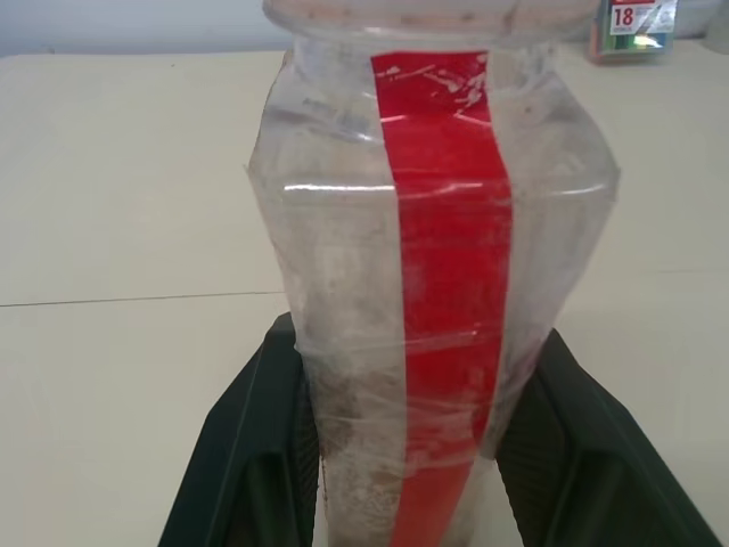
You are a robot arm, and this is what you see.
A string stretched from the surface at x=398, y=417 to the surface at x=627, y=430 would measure 3.2 centimetres.
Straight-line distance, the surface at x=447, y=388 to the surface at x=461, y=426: 0.7 centimetres.
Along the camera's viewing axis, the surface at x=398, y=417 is 6.4 centimetres out.
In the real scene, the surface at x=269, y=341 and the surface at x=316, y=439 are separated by 1.7 centimetres, point to point.
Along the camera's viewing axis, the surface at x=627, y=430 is 6.3 centimetres out.
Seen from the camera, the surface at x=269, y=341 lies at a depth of 7.0 centimetres.
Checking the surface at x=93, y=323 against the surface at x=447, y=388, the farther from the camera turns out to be the surface at x=93, y=323.
